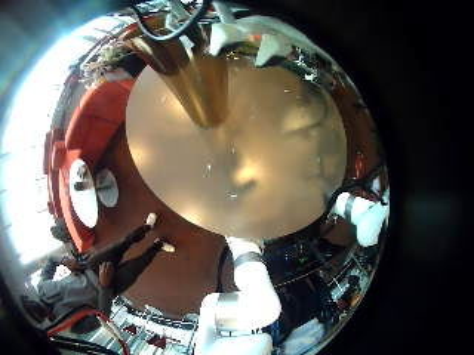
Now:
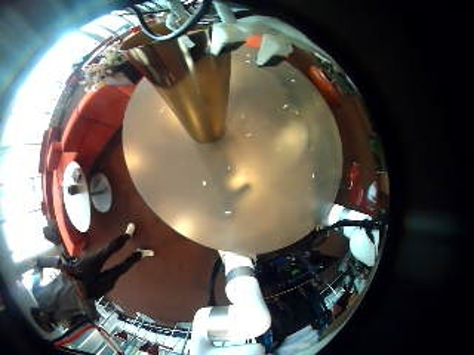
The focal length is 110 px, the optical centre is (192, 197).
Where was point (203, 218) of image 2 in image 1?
[211, 204]
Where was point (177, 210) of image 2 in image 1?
[184, 198]
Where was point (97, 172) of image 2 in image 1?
[101, 168]
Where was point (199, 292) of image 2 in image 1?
[206, 281]
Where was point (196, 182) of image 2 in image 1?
[202, 169]
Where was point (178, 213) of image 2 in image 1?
[186, 201]
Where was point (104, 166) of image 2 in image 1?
[108, 162]
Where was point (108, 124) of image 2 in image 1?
[110, 121]
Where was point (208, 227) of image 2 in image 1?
[215, 213]
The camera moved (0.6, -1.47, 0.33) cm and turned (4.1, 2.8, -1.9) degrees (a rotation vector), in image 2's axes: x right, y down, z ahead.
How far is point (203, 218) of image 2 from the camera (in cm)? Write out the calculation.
Match in image 1: (211, 204)
Lens distortion: small
With the camera's turn undone = (211, 204) rotated by (-4.1, -2.8, 1.9) degrees = (205, 212)
Shift in y = 212 - 218 = -6 px, too small to triangulate
Depth: about 33.0 cm
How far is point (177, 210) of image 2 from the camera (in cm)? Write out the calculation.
Match in image 1: (184, 198)
Lens distortion: small
With the camera's turn undone = (184, 198) rotated by (-4.1, -2.8, 1.9) degrees = (178, 206)
Shift in y = 206 - 210 = -4 px, too small to triangulate
Depth: about 34.4 cm
